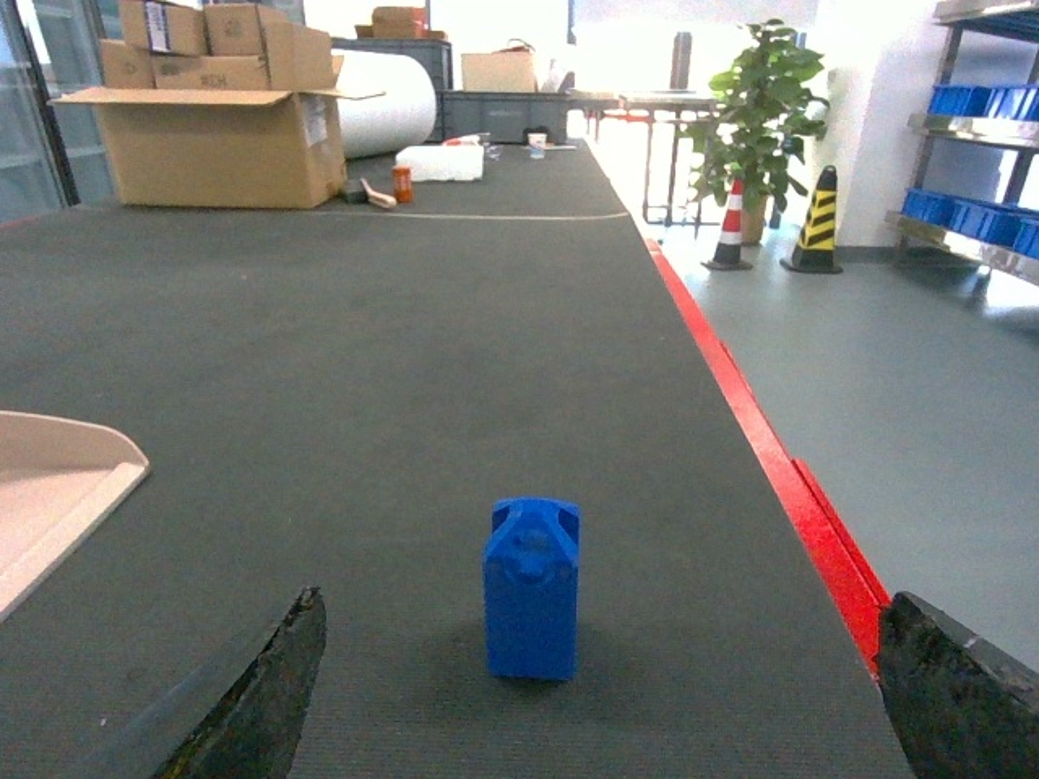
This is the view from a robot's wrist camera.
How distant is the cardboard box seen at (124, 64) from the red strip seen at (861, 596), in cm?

approx. 152.3 cm

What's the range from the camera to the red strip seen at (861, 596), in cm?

approx. 38.5 cm

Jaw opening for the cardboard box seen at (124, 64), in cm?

approx. 9.7 cm

